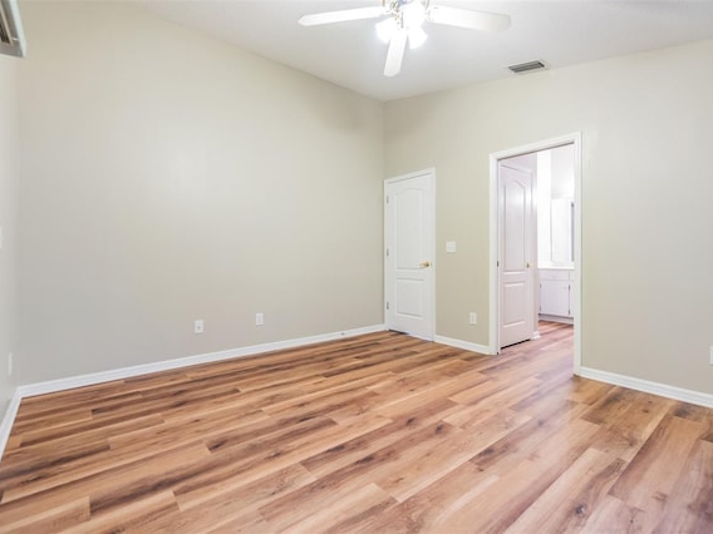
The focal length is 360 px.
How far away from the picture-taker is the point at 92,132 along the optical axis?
2936mm

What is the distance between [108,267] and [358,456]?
2.53m

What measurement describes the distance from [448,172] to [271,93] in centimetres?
214

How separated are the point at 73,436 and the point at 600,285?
389 centimetres

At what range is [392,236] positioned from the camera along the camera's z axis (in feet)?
15.9

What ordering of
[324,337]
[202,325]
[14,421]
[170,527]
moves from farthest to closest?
[324,337] > [202,325] > [14,421] > [170,527]

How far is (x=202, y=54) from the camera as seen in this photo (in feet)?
11.3

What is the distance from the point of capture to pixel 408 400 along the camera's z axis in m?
2.60

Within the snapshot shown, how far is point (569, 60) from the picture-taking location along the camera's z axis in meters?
3.06

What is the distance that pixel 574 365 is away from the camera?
3.15 metres

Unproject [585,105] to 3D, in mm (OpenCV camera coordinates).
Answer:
(1981, -1391, 3053)

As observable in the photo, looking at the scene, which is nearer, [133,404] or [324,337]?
[133,404]

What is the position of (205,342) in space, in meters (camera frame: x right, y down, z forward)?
(-1.45, 0.73, 3.52)

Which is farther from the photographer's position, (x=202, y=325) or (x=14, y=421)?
(x=202, y=325)

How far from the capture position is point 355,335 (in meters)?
4.63

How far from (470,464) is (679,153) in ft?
8.83

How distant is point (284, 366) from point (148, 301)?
1.32 m

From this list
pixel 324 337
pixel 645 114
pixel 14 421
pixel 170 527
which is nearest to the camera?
pixel 170 527

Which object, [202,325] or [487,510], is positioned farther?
[202,325]

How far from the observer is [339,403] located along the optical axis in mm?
2569

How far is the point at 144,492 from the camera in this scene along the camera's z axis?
5.34ft

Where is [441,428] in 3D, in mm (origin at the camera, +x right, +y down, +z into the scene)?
(519, 982, 2179)

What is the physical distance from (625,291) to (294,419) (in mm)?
2750
